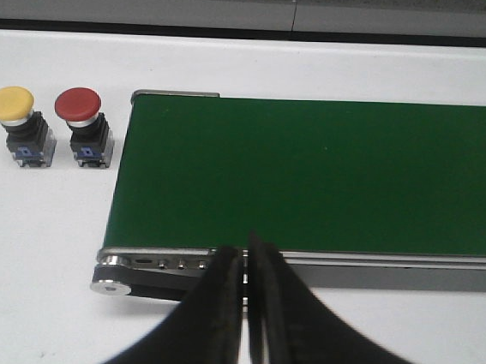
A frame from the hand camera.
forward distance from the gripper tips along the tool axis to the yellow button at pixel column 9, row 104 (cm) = 27
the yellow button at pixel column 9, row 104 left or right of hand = left
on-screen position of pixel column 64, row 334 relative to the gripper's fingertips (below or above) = below
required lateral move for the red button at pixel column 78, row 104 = left
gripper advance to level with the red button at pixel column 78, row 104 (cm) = 27
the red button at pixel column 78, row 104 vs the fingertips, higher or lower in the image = higher
